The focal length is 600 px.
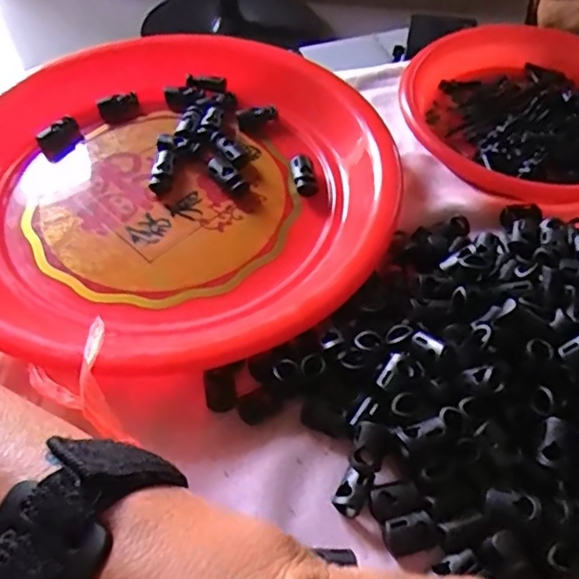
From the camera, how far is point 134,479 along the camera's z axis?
0.178 meters

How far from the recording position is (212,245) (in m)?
0.325

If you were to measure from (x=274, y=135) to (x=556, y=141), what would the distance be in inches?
6.90

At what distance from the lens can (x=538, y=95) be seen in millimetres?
385

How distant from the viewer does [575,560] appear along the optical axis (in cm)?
21.9

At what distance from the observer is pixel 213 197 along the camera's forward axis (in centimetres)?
34.8

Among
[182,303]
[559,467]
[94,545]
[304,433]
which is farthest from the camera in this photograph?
[182,303]

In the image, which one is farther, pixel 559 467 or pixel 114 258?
pixel 114 258

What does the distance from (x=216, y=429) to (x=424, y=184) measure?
193 millimetres

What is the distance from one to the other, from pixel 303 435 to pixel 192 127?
0.207 metres

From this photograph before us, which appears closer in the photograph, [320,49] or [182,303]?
[182,303]

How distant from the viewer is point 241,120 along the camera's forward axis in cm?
38.5

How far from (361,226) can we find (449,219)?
5.4 cm

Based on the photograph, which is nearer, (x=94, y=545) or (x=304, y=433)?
(x=94, y=545)

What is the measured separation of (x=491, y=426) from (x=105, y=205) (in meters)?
0.238

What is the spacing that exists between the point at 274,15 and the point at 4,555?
1.519 m

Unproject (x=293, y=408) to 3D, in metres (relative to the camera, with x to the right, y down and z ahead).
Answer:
(0.002, 0.054, 0.268)

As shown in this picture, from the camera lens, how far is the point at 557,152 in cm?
36.3

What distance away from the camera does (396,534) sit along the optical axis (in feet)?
0.764

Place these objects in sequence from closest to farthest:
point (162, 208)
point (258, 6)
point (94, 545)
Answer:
point (94, 545) < point (162, 208) < point (258, 6)

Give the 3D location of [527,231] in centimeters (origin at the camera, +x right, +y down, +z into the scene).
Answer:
(12.5, -3.1, 31.2)

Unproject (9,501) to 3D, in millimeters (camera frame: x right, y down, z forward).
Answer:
(-79, 60, 169)

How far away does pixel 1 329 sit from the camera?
10.58 inches
